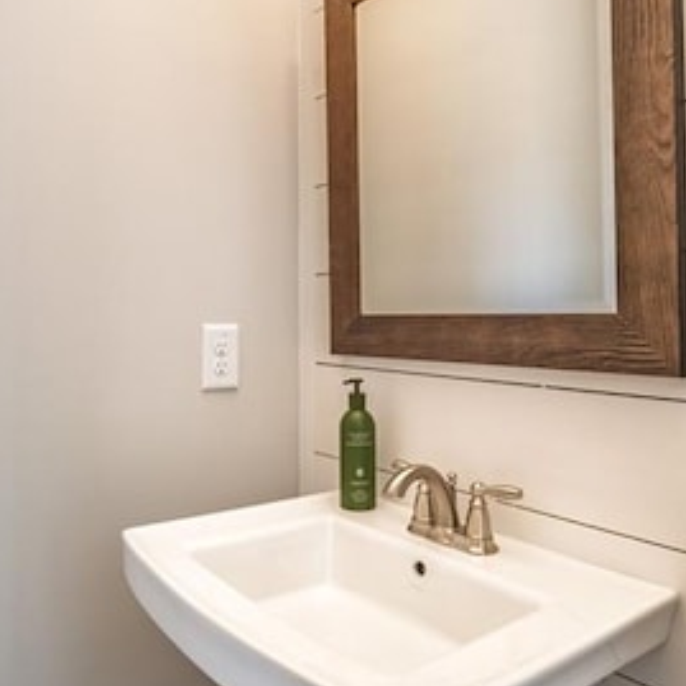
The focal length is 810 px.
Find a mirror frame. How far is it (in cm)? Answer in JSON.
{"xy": [636, 105], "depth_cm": 94.5}
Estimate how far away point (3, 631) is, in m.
1.16
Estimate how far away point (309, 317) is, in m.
1.45
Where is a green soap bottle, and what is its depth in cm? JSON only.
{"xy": [358, 452], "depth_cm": 123.5}
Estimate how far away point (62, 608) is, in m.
1.20
